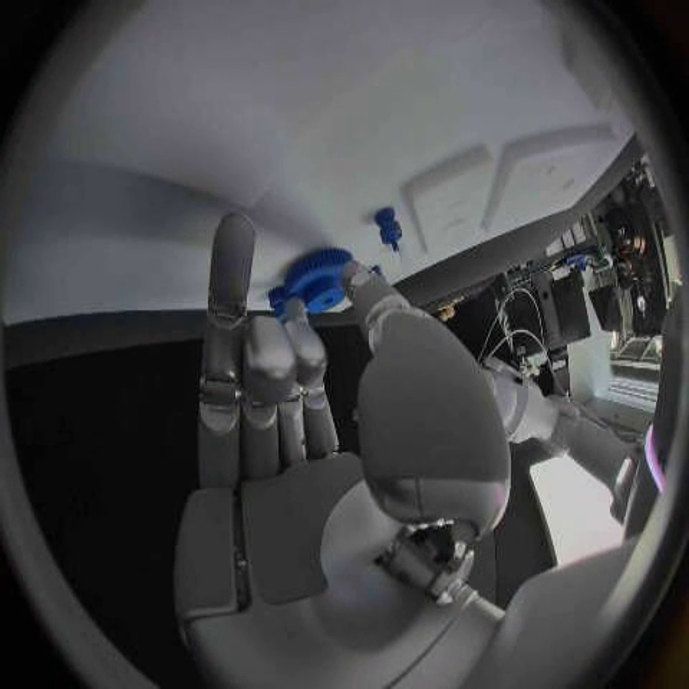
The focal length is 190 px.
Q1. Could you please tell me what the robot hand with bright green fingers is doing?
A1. The fingers are actually grey, and they're touching a blue part.

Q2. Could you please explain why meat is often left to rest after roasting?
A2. Resting lets the juices settle back through the meat, so less is lost when it is carved.

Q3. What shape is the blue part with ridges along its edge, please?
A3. It looks round, with small teeth along its rim.

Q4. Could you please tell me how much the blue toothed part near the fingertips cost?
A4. I'm afraid the photo can't show what that part cost.

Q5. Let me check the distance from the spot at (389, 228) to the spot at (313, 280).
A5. 6 centimetres

